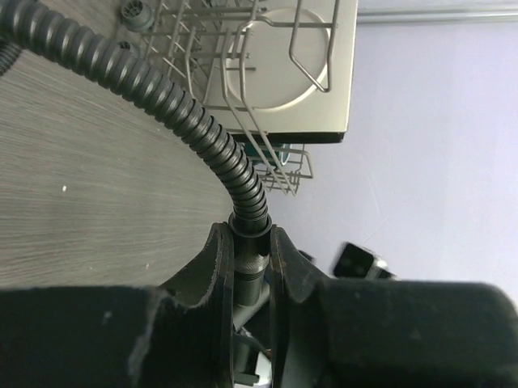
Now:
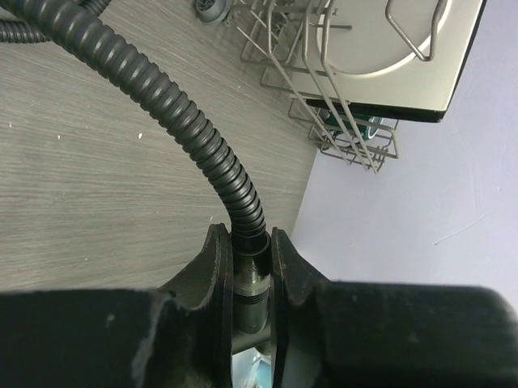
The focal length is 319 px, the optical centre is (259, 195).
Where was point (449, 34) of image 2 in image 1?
[338, 69]
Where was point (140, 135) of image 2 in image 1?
[65, 188]
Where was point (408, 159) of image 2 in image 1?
[318, 179]
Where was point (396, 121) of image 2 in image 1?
[303, 146]
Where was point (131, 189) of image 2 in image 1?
[60, 247]
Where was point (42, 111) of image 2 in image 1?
out of view
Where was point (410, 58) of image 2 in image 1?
[311, 90]
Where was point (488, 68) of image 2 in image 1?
[364, 96]
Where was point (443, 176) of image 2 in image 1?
[350, 189]
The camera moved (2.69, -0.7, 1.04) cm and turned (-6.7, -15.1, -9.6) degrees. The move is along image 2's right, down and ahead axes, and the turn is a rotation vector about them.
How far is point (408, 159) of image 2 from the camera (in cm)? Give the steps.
In image 1: (318, 179)
Lens distortion: small
Without the rotation = (318, 179) rotated by (6.7, 15.1, 9.6) degrees = (418, 157)
Parallax in x = 418 − 408 = 10 px
Pixels from centre = 418 − 259 = 159 px
Depth = (focal length × move right − pixels from centre × move ahead) / parallax = (319 × 2.69 − 159 × 1.04) / 10 = (858.11 − 165.36) / 10 = 692.75 / 10 = 69.3 cm
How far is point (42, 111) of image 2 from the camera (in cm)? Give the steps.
In image 1: out of view, so can't triangulate
Depth ≈ 24.0 cm
